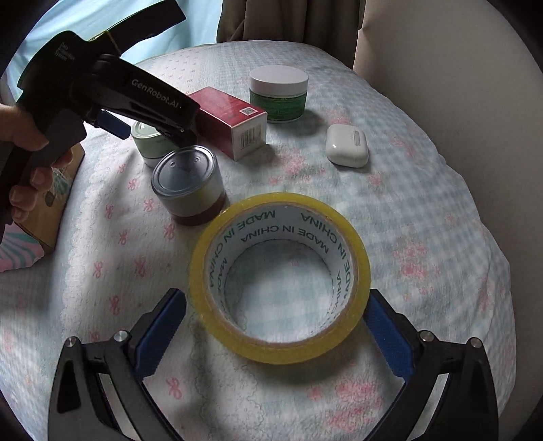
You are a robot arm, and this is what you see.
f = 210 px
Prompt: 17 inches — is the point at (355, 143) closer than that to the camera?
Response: yes

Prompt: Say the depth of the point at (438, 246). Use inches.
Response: 5.8

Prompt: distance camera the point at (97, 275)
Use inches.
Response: 5.0

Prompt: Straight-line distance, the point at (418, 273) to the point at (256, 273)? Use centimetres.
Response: 12.9

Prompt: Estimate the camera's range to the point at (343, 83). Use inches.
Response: 11.5

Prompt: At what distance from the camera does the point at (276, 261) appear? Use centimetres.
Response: 14.2

